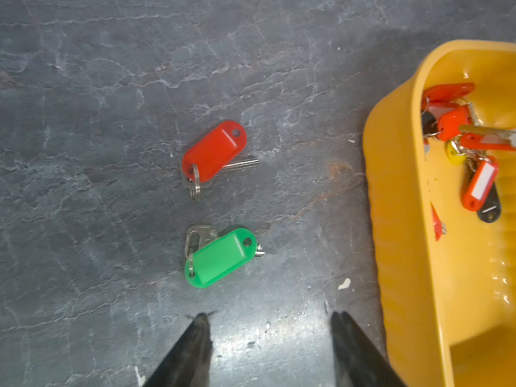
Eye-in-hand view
Estimate the distance between the camera and the red-tagged key at (212, 153). A rough figure will do.
Answer: 17 centimeters.
Would you say the green tag at (229, 252) is less than 12 centimeters from the gripper's fingertips? True or false?
Answer: True.
State whether the red-tagged key at (212, 153) appears left or right of the gripper.
Answer: Left.
